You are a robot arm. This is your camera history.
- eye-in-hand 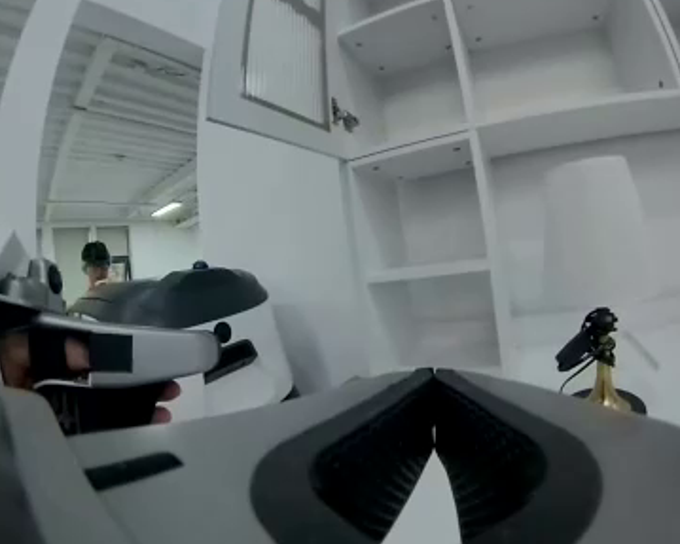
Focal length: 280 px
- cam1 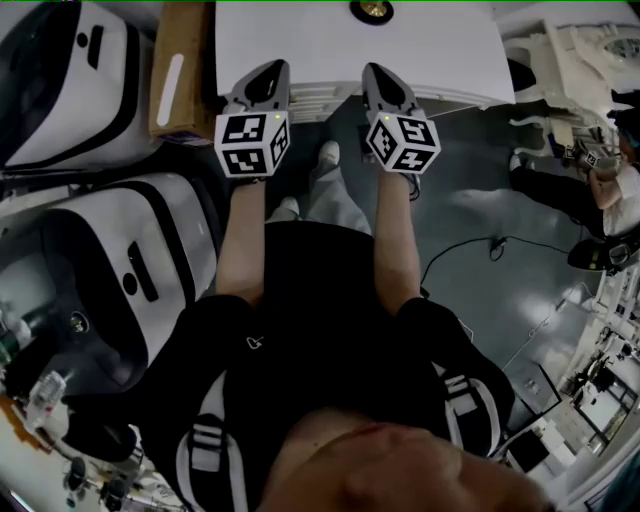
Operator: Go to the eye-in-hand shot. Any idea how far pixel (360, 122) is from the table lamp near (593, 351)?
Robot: It comes to 66.4 cm.
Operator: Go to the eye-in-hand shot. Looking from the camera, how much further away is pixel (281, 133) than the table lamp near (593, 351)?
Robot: 16.9 cm more distance.
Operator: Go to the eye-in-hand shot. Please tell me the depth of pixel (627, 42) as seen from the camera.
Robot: 28.2 cm from the camera.
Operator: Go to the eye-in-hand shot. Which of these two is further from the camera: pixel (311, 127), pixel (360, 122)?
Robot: My answer is pixel (360, 122).
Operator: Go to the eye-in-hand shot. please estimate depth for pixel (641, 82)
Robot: Its depth is about 29.1 cm.
